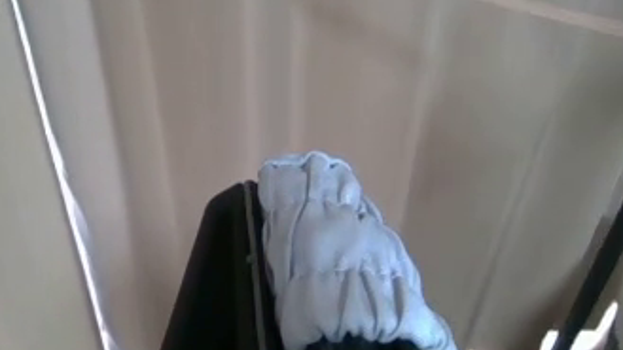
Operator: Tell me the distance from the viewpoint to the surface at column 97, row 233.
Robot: The depth is 22.7 inches.
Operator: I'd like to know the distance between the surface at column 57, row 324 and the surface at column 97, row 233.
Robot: Roughly 6.0 inches.
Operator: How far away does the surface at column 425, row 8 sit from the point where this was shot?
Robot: It's roughly 25.2 inches from the lens.
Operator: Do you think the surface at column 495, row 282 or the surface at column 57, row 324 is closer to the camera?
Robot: Pretty sure it's the surface at column 57, row 324.
